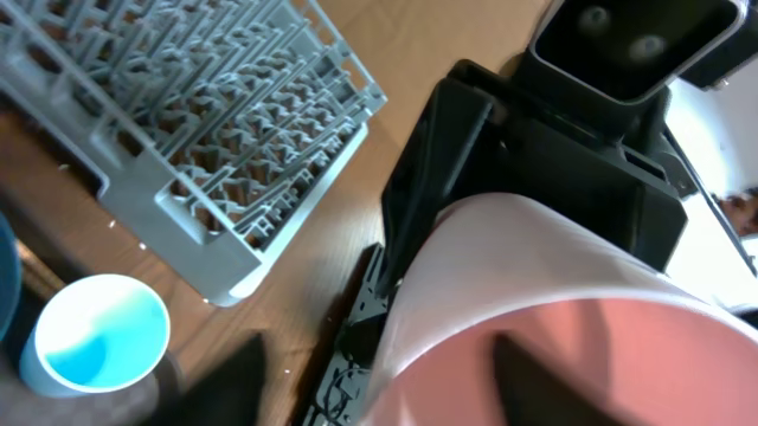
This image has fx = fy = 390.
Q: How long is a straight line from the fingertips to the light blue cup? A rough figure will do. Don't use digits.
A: twelve inches
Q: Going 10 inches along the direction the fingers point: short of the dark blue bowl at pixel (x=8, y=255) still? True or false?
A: false
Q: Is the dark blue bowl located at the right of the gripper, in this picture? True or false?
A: false
